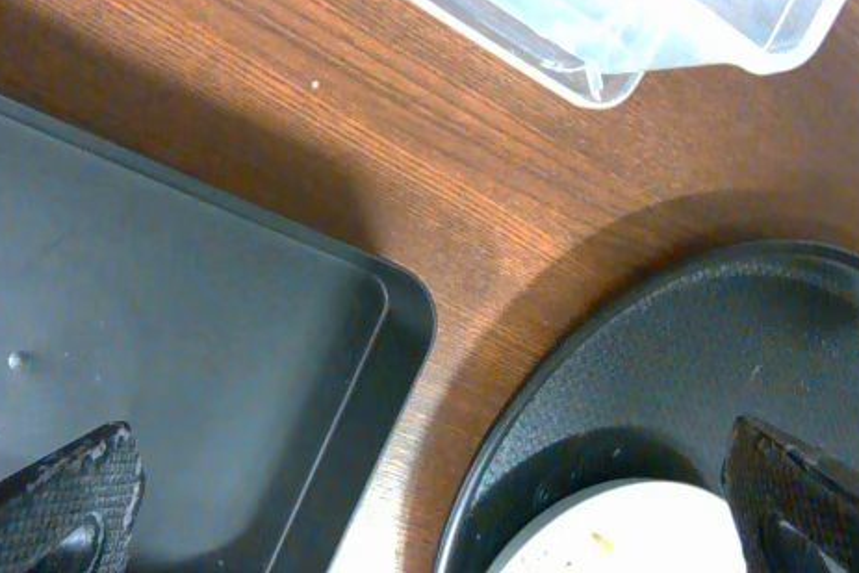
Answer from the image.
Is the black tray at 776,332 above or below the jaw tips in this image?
Above.
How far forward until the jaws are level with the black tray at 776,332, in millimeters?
Roughly 208 millimeters.
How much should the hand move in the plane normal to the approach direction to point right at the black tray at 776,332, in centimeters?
Right 19.0 centimeters and down 12.2 centimeters.
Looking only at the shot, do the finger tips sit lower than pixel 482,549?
No.
